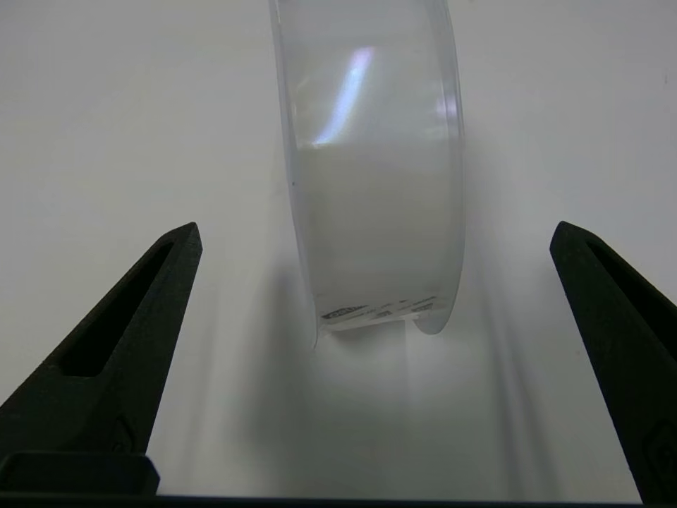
Prompt: The tub at pixel (373, 176) — depth?
A. 0.056 m B. 0.092 m C. 0.034 m D. 0.153 m
Response: B.

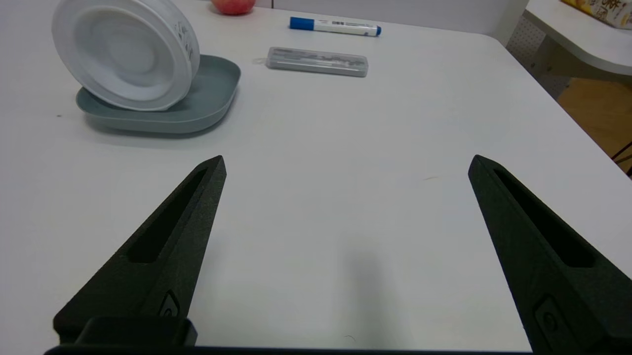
Prompt: The spot at (490, 66) — depth?
A. 1.030 m B. 0.487 m
Response: B.

